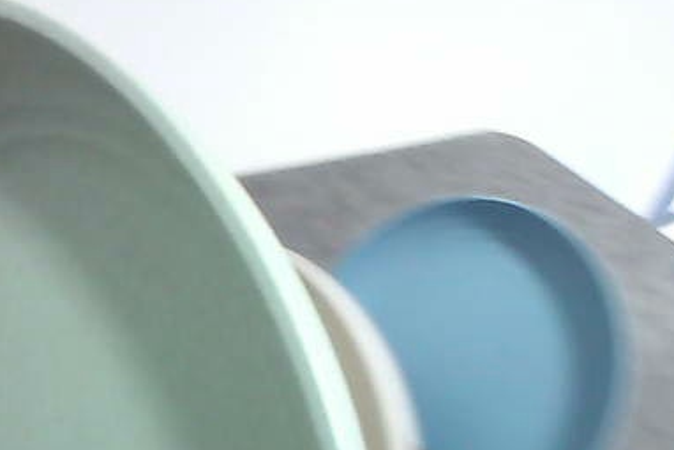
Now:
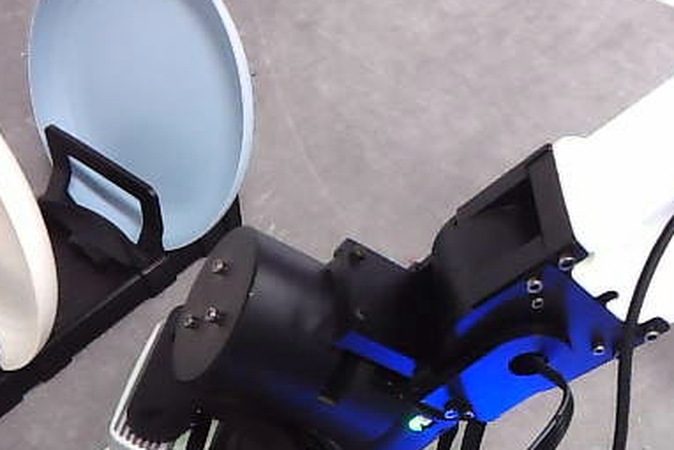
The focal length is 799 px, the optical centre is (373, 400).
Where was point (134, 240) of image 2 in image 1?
out of view
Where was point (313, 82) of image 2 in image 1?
hidden
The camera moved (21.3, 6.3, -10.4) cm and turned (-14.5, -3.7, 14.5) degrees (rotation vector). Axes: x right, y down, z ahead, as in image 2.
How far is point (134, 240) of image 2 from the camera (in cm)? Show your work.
Same point in image 1: out of view, so can't triangulate
Estimated depth ≈ 57.9 cm
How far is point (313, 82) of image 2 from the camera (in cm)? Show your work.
Same point in image 1: hidden, so can't triangulate
Estimated depth ≈ 73.5 cm
